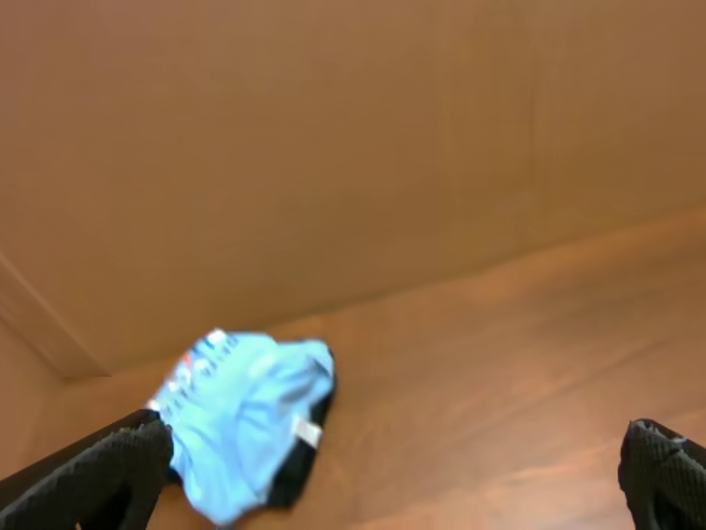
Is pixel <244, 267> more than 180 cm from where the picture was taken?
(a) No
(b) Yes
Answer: (a)
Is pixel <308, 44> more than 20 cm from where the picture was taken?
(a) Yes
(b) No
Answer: (a)
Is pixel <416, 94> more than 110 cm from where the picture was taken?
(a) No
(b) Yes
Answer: (a)
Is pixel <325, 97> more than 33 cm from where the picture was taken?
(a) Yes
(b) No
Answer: (a)
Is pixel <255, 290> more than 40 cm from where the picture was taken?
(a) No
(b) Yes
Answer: (b)
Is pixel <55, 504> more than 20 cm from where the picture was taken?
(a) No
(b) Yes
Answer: (a)
